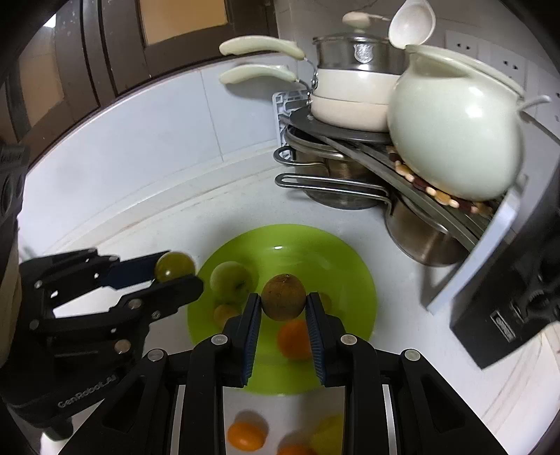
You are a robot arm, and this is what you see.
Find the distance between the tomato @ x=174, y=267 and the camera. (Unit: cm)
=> 11.9 centimeters or so.
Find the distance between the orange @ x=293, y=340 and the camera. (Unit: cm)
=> 18.3 centimeters or so.
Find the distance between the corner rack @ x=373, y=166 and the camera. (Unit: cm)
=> 20.8 centimeters or so.
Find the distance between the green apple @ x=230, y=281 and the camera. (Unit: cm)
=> 22.4 centimeters or so.
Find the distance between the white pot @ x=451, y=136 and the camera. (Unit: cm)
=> 11.2 centimeters or so.
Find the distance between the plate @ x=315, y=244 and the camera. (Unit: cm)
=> 28.7 centimeters or so.
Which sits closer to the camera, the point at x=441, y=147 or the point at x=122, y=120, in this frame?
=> The point at x=441, y=147 is nearer the lens.
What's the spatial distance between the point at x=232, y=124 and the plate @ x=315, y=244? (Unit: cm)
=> Best guess: 28.4 centimeters.
